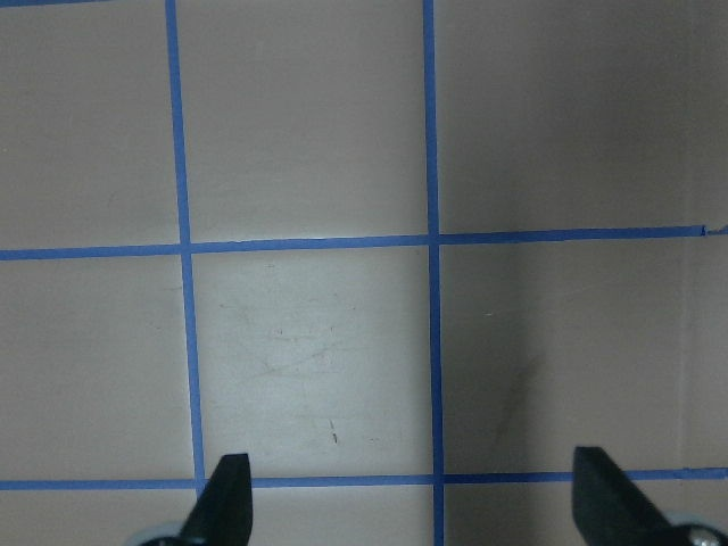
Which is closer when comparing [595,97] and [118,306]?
[595,97]

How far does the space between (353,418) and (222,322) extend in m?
0.160

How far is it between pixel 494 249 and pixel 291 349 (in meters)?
0.219

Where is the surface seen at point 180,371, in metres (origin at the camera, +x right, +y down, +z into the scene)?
(-0.186, 0.096, 0.526)

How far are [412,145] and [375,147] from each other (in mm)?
34

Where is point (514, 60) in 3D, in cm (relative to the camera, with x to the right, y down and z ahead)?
(13.6, -19.8, 48.7)

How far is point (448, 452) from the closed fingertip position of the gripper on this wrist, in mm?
390

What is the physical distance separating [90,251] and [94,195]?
0.056 meters

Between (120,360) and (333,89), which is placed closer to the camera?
(333,89)

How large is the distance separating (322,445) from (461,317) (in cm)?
18.8

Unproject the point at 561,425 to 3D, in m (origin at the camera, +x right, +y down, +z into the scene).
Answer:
(0.191, 0.148, 0.519)

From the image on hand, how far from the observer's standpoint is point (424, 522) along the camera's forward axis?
533mm

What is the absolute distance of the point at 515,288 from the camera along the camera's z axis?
50.7cm

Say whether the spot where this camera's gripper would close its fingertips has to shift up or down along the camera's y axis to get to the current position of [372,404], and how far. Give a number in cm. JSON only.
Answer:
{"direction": "down", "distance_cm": 7.1}

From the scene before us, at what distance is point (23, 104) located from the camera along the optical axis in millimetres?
504

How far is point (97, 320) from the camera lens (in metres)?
0.523

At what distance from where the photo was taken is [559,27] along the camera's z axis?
0.483 m

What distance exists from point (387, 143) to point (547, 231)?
0.568 feet

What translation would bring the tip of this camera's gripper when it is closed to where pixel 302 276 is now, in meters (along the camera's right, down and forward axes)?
(-0.076, -0.056, 0.352)

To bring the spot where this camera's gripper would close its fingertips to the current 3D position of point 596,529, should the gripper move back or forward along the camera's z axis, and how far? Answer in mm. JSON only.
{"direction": "back", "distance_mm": 30}

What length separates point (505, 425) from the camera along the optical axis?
521 mm

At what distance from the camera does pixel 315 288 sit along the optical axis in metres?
0.513

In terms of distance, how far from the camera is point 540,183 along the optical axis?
497mm

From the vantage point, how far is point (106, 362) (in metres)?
0.527
